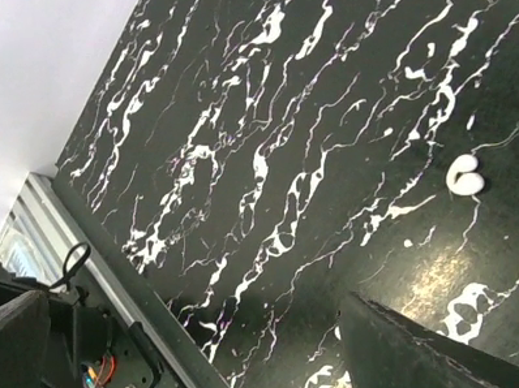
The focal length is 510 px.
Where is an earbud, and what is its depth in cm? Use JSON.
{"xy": [464, 180], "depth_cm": 34.7}
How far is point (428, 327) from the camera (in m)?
0.355
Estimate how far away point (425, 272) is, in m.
0.362
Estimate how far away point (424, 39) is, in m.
0.391
